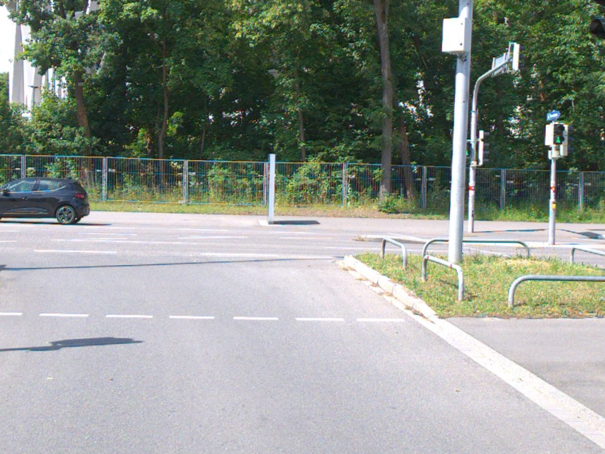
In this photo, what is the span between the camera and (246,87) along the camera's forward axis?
45864 mm

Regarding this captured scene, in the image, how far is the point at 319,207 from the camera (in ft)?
135

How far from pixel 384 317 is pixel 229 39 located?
33.0m

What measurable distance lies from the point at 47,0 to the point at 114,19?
10.0ft

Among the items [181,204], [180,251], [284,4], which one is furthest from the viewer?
[181,204]

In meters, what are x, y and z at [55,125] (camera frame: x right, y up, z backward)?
(-11.42, 4.46, -43.11)

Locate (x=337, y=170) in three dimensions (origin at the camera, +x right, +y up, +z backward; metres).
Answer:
(1.60, 2.46, -43.27)

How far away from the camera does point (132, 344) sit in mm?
8648

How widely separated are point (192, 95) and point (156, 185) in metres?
4.61

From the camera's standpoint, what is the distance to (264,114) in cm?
4469

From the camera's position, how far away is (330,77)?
43043 mm

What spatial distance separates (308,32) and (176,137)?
12.5 meters

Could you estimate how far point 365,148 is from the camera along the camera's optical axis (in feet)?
142

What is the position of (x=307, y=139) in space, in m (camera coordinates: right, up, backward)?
(0.22, 3.98, -45.11)

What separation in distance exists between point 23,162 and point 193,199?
7.78m

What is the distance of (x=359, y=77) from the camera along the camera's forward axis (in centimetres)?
4574

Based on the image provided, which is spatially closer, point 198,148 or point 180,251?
point 180,251

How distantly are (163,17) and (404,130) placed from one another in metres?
12.3

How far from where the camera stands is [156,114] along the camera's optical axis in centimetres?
4544

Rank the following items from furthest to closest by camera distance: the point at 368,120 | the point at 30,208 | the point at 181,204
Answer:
the point at 368,120 → the point at 181,204 → the point at 30,208

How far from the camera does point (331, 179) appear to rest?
142 ft

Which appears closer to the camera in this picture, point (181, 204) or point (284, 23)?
point (284, 23)

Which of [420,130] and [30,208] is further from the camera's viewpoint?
[420,130]
